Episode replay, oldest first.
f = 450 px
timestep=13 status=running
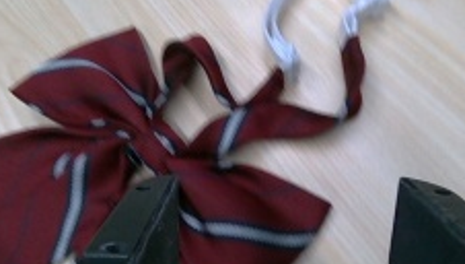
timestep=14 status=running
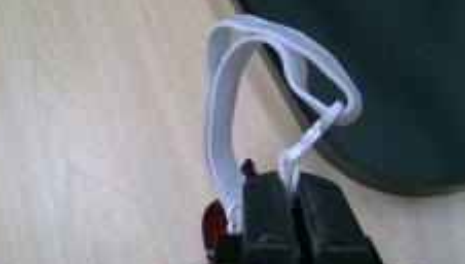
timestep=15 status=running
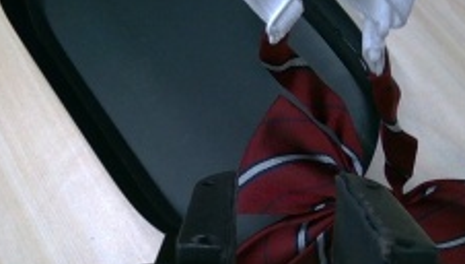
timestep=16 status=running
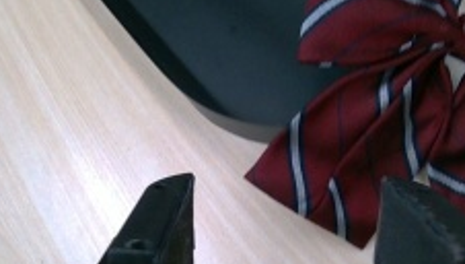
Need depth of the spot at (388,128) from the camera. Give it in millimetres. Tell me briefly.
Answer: The spot at (388,128) sits 183 millimeters from the camera.
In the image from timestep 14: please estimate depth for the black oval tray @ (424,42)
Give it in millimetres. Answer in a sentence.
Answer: From where the picture was taken, the black oval tray @ (424,42) is about 281 millimeters away.
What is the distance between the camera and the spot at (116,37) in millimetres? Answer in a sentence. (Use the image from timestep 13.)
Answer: The spot at (116,37) appears at a camera distance of 205 millimeters.
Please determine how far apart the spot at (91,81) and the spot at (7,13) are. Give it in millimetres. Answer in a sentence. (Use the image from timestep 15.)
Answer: The 3D distance between the spot at (91,81) and the spot at (7,13) comes to 80 millimeters.
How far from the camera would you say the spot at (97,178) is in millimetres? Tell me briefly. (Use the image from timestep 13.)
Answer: The depth of the spot at (97,178) is 174 millimeters.
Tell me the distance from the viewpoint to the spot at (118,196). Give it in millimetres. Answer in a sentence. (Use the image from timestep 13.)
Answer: Looking through the camera, the spot at (118,196) is about 172 millimeters away.
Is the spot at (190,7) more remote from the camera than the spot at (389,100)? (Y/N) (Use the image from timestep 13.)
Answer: Y
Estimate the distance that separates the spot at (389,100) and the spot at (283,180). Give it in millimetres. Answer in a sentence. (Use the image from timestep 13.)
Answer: Going straight from the spot at (389,100) to the spot at (283,180) covers 58 millimeters.
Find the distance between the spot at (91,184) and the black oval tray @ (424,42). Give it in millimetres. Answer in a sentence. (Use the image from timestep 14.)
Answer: The distance of the spot at (91,184) from the black oval tray @ (424,42) is about 225 millimeters.
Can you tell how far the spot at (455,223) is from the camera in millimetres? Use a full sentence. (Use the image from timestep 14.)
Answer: The distance from the camera to the spot at (455,223) comes out to 245 millimeters.
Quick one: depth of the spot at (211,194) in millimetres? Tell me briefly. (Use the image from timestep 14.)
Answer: The depth at the spot at (211,194) is 266 millimeters.
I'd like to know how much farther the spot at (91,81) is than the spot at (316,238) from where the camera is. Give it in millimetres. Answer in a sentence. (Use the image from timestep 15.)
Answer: The distance from the camera to the spot at (91,81) exceeds that to the spot at (316,238) by 91 millimeters.
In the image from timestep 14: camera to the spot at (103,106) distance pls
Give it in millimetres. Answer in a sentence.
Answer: From the lens, the spot at (103,106) is about 294 millimeters away.
